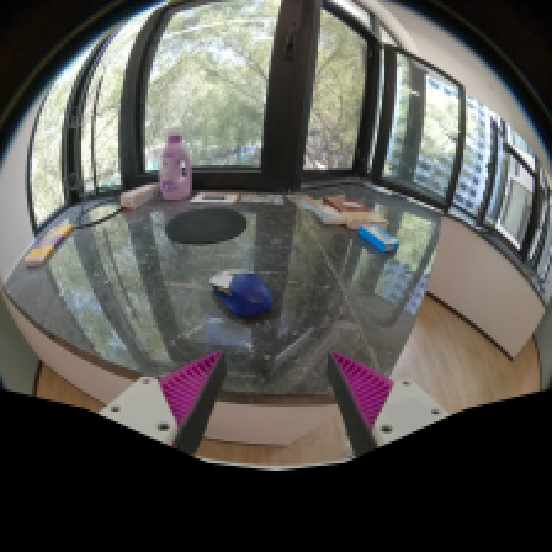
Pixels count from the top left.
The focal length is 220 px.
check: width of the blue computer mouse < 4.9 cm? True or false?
False
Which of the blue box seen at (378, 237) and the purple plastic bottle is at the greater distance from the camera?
I think the purple plastic bottle.
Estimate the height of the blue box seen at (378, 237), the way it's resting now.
Its top is 2.7 cm up.
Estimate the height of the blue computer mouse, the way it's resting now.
It's 3.7 cm tall.
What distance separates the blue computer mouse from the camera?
Roughly 30.1 cm.
